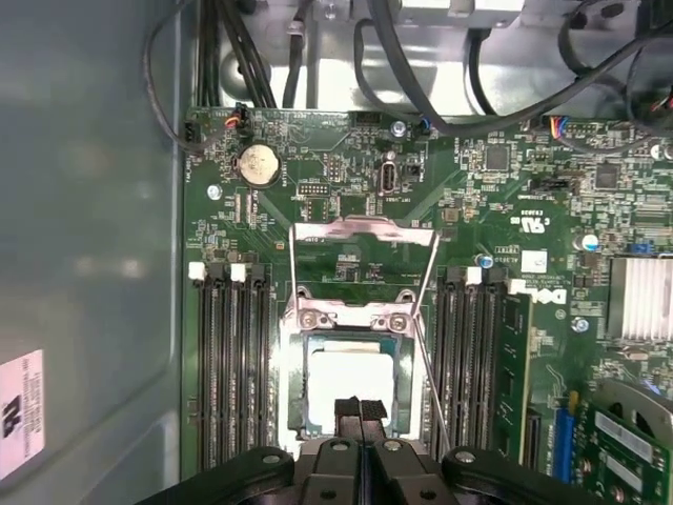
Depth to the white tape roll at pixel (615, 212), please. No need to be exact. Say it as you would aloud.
No white tape roll visible

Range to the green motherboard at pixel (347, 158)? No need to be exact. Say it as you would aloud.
Twenty-two centimetres

